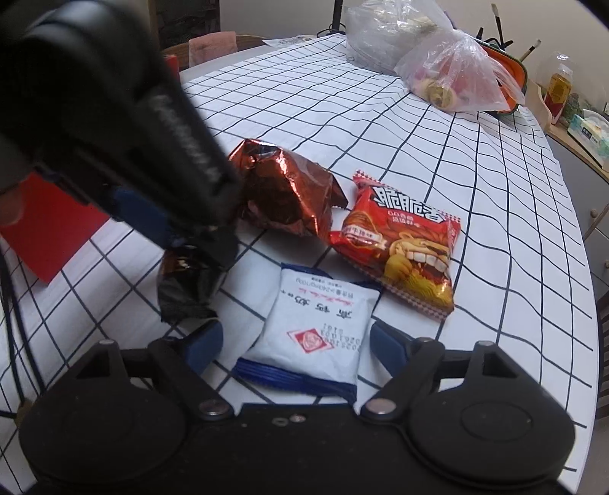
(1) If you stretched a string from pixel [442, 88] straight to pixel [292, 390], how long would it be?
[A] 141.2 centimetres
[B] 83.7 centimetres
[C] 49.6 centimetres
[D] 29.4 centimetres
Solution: [C] 49.6 centimetres
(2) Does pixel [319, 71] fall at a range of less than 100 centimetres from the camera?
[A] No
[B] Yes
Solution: [B] Yes
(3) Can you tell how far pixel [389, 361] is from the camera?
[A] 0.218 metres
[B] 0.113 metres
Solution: [B] 0.113 metres
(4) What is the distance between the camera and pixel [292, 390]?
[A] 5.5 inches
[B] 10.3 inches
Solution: [A] 5.5 inches
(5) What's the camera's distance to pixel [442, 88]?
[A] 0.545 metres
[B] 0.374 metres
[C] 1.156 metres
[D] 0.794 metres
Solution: [B] 0.374 metres
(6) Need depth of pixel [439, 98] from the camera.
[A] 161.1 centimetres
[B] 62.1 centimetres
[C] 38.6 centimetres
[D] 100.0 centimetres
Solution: [C] 38.6 centimetres
